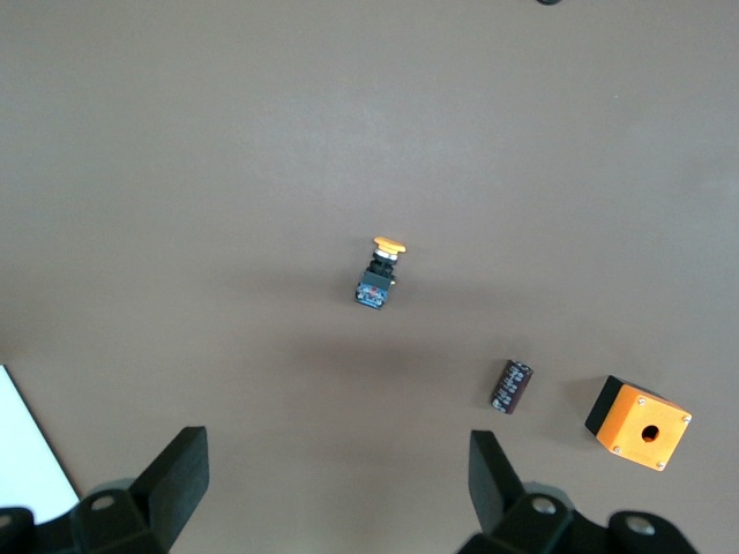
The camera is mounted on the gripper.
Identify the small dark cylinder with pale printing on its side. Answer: An electrolytic capacitor
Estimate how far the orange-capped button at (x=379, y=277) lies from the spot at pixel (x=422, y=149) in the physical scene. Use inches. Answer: about 6.2 inches
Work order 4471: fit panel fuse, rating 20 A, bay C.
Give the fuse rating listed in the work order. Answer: 20 A
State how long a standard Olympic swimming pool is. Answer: A standard Olympic swimming pool is 50 metres long.
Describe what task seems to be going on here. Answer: A two-fingered gripper seems to be getting ready to pick up small electrical parts from a flat surface.
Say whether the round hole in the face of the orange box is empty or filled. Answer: Empty
